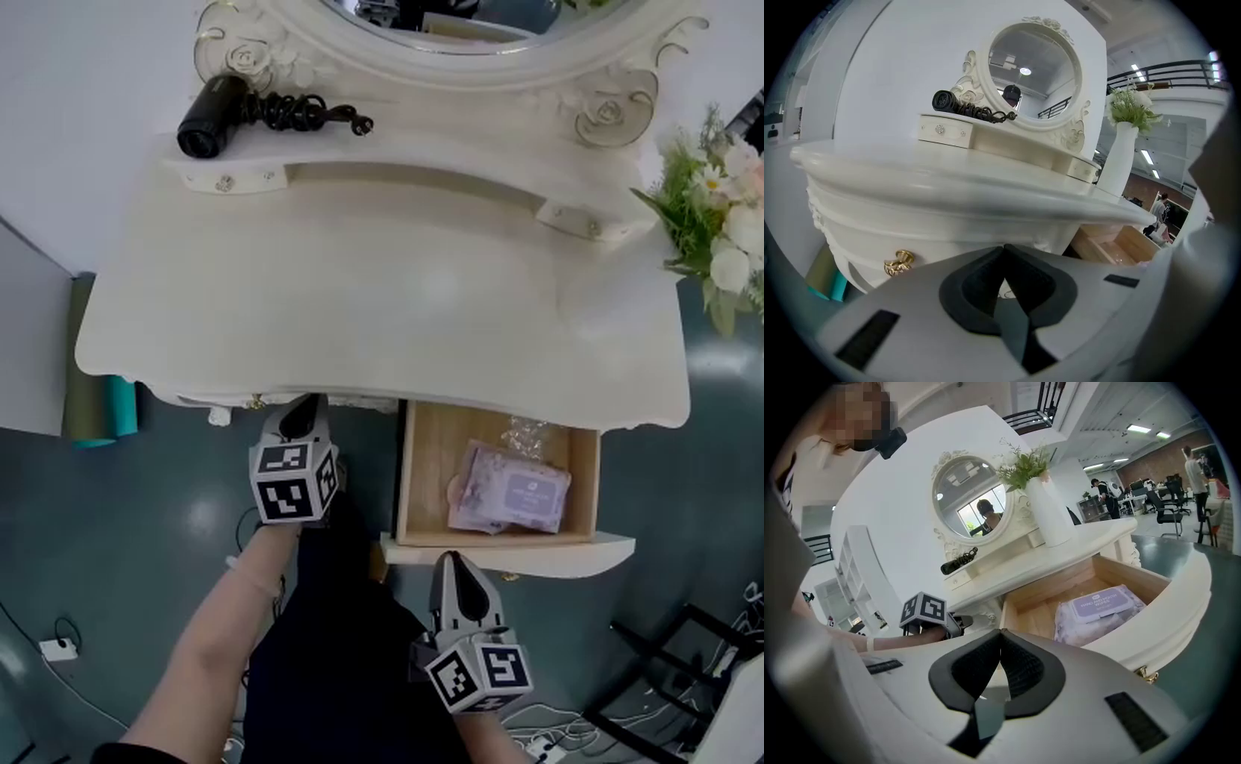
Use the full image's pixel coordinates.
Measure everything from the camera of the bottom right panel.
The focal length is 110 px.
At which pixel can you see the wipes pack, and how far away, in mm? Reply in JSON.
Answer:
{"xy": [1102, 610], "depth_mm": 131}

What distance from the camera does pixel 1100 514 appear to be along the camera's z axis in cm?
269.2

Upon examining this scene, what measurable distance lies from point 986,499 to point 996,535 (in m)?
0.240

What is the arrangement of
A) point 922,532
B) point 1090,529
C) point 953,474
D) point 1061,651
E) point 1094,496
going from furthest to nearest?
point 1094,496 → point 922,532 → point 953,474 → point 1090,529 → point 1061,651

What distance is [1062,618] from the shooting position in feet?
0.583

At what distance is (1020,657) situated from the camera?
7.6 centimetres

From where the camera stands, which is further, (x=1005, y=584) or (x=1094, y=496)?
(x=1094, y=496)

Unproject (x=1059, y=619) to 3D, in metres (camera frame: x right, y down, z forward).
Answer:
(0.105, 0.087, 0.187)

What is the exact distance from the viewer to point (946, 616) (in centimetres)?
22.3

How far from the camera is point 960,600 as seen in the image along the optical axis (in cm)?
34.2

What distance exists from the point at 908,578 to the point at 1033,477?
109.1cm

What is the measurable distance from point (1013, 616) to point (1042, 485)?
0.419 meters

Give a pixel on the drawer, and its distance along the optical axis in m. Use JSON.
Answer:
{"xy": [1032, 606], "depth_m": 0.351}

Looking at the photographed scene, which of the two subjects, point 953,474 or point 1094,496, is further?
point 1094,496

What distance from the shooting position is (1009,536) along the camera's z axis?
0.630 metres

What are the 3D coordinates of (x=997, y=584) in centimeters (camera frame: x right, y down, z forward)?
(-1.4, 3.0, 30.0)

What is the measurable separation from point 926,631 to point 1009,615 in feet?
0.647

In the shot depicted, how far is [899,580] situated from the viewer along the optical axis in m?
0.826

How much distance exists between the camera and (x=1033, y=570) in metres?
0.268
